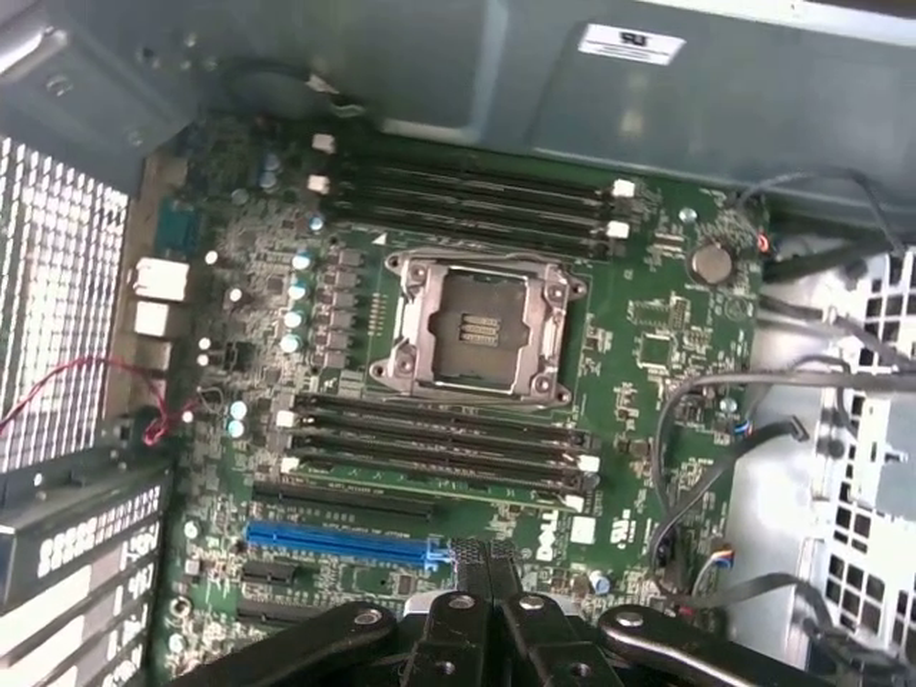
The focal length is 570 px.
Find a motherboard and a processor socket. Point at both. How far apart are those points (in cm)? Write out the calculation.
Motherboard: at (440, 339), depth ≈ 28.8 cm
Processor socket: at (481, 318), depth ≈ 28.9 cm
Difference across the image ≈ 2.4 cm
Depth difference = 28.9 - 28.8 = 0.1 cm
Total distance = √(difference across the image² + depth difference²) = √(2.4² + 0.1²) = 2.4 cm
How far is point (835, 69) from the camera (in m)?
0.177
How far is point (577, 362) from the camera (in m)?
0.293
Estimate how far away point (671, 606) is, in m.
0.293
